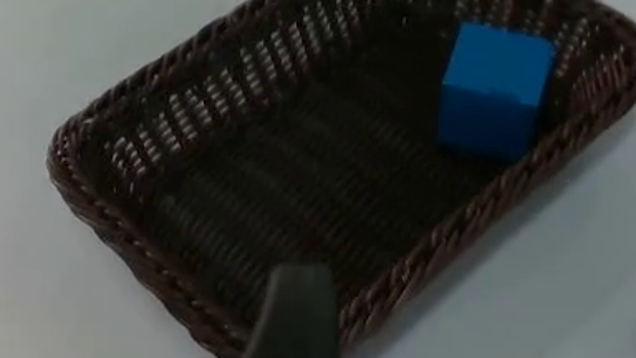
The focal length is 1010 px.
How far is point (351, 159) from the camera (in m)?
0.583
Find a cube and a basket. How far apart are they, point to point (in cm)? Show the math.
Cube: pixel (496, 88), depth ≈ 54.0 cm
Basket: pixel (154, 115), depth ≈ 55.9 cm
Offset in the image plane ≈ 18.5 cm
Depth offset = 55.9 - 54.0 = 1.9 cm
Distance = sqrt(offset in the image plane^2 + depth offset^2) = sqrt(18.5^2 + 1.9^2) = 18.6 cm
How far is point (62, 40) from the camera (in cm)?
67.9
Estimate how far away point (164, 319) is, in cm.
53.0
